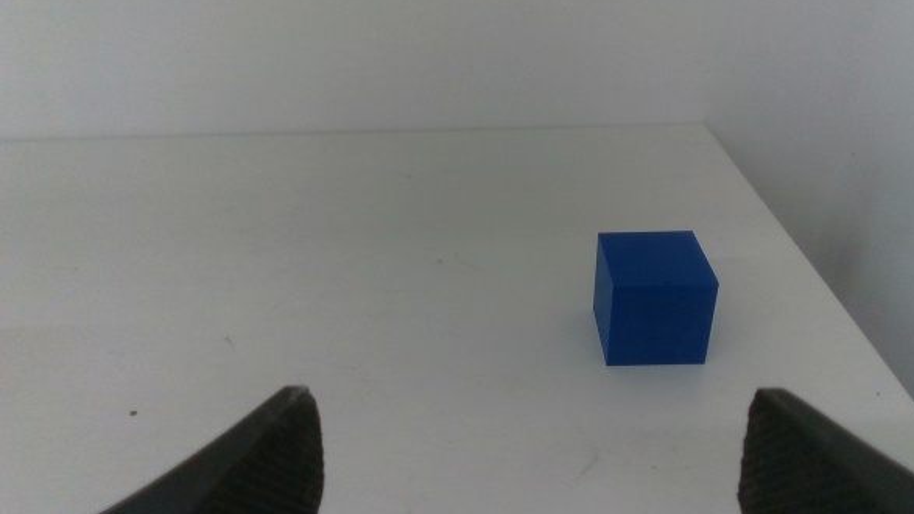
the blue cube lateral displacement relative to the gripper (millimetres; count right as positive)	69
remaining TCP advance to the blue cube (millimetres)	217
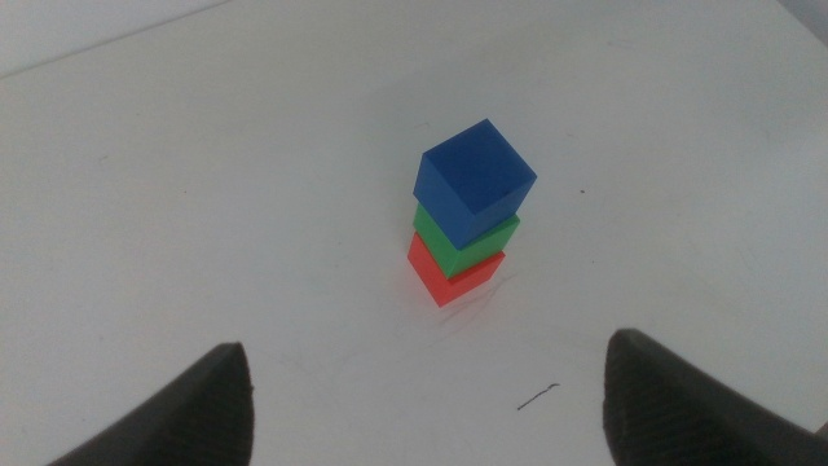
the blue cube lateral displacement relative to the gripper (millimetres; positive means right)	32
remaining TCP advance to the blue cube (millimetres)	231
